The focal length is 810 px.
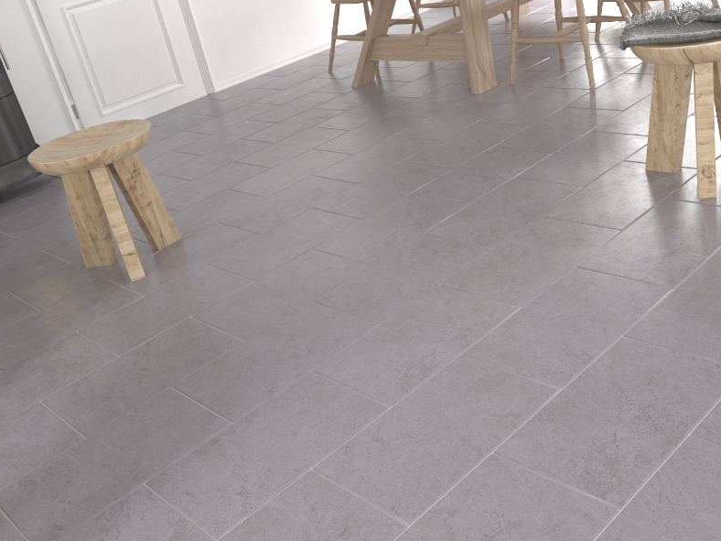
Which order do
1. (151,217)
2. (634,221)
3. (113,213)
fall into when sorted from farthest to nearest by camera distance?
(151,217)
(113,213)
(634,221)

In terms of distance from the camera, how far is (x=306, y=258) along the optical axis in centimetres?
276

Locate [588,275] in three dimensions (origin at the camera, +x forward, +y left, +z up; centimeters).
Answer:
(225, -64, -1)

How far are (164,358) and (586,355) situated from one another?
3.90 ft

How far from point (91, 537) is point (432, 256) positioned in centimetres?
131

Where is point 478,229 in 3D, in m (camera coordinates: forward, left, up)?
(2.68, -0.39, 0.14)

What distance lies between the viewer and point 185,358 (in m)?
2.33

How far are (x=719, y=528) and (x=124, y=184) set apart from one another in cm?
232

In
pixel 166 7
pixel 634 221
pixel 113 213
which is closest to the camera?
pixel 634 221

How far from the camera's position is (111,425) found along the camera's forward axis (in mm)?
2098

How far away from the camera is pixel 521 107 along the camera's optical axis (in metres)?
3.78

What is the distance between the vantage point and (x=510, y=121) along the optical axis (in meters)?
3.63

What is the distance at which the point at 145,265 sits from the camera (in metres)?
3.03

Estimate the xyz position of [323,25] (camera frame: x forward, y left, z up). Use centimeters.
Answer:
(606, 27, 182)

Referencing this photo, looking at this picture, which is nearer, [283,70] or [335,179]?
[335,179]

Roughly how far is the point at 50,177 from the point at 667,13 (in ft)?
10.8

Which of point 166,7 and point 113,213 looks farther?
point 166,7

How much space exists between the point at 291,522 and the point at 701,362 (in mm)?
965

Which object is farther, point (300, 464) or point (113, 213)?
point (113, 213)

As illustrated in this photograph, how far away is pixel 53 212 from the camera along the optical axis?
3868 millimetres

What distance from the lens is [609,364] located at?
1.86 meters

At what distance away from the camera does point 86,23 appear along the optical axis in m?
4.91

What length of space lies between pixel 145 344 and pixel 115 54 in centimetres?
316
